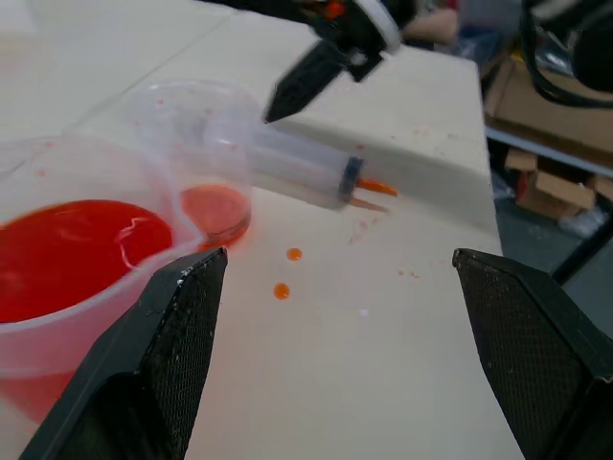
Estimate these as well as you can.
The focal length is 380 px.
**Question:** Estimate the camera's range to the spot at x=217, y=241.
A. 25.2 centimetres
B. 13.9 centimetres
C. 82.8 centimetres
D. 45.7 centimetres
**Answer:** A.

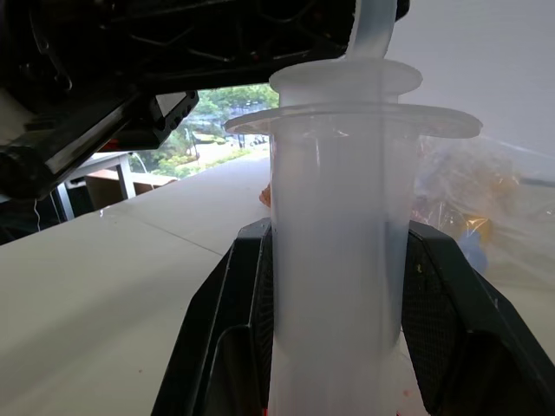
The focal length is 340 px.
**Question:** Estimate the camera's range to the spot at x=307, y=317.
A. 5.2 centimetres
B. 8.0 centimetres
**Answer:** B.

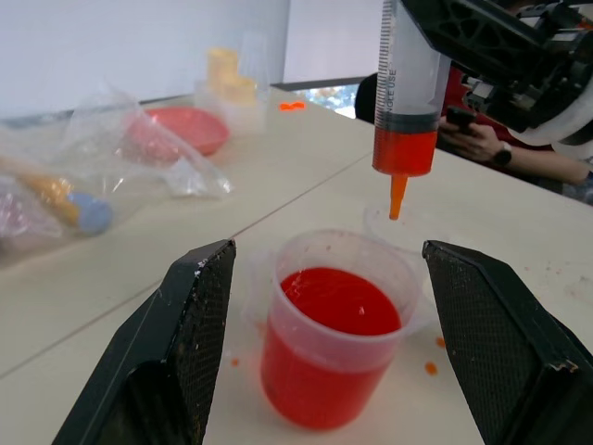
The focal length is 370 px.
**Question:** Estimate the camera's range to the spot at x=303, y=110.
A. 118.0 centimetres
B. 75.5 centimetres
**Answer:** B.

